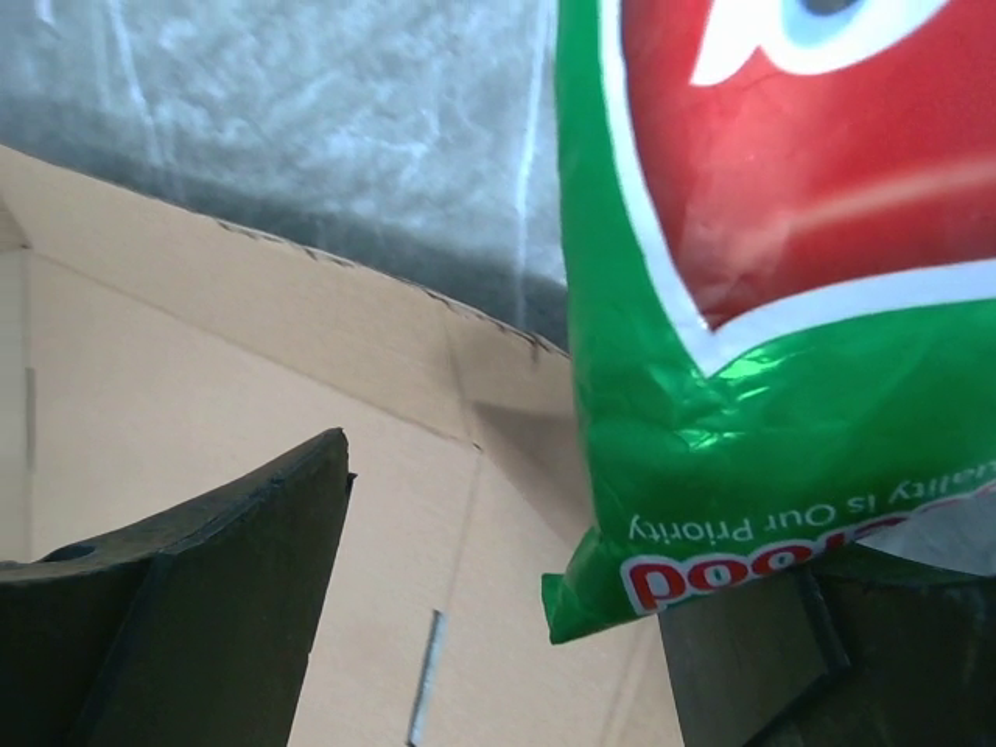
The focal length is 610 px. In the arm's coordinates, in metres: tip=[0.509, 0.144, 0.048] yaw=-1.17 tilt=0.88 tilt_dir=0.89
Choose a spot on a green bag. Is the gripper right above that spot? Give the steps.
Green bag: at (780, 162)
Spot straight below the gripper: (515, 435)
Offset right in the picture ≈ 0.070 m
Offset up in the picture ≈ 0.049 m
Picture right, in the arm's axes = (cos(yaw), sin(yaw)) = (cos(-1.17), sin(-1.17)) = (0.390, -0.921)
Picture up, in the arm's axes = (-sin(yaw), cos(yaw)) = (0.921, 0.390)
Move = offset right × picture right + offset up × picture up = 0.070 × (0.390, -0.921) + 0.049 × (0.921, 0.390) = (0.072, -0.045) m
Target = tip + move = (0.509, 0.144) + (0.072, -0.045) = (0.581, 0.099) m
Distance to move = √(0.072² + (-0.045)²) = 0.085 m
Lined up (within 0.02 m)? 0.085 ≥ 0.02, so no
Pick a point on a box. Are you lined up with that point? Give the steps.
Box: at (198, 343)
Spot straight below the gripper: (515, 435)
Offset right in the picture ≈ -0.153 m
Offset up in the picture ≈ 0.017 m
Picture right, in the arm's axes = (cos(yaw), sin(yaw)) = (cos(-1.17), sin(-1.17)) = (0.390, -0.921)
Picture up, in the arm's axes = (-sin(yaw), cos(yaw)) = (0.921, 0.390)
Move = offset right × picture right + offset up × picture up = -0.153 × (0.390, -0.921) + 0.017 × (0.921, 0.390) = (-0.044, 0.148) m
Target = tip + move = (0.509, 0.144) + (-0.044, 0.148) = (0.465, 0.292) m
Distance to move = √((-0.044)² + 0.148²) = 0.154 m
Lined up (within 0.02 m)? 0.154 ≥ 0.02, so no
